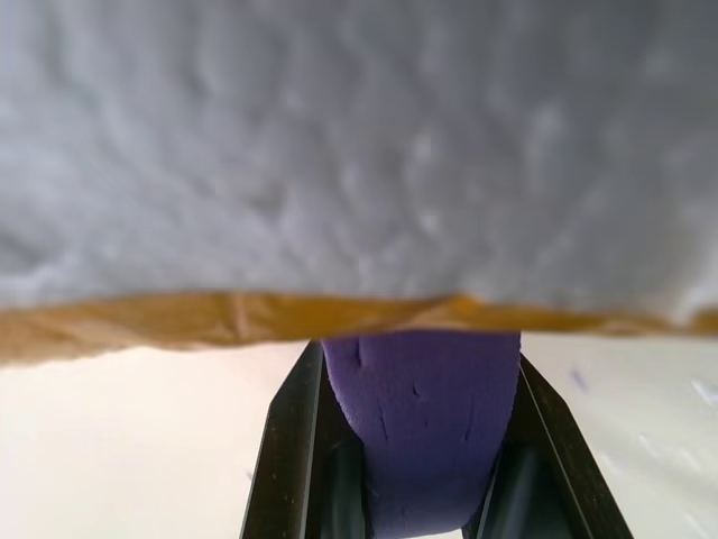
The distance from the camera to the point at (284, 234) is 4.2 centimeters.
The distance from the camera to the point at (68, 201) is 3.8 centimeters.
The distance from the camera to the point at (210, 45) is 3.3 centimeters.
The distance from the camera to the point at (272, 238) is 4.2 centimeters.
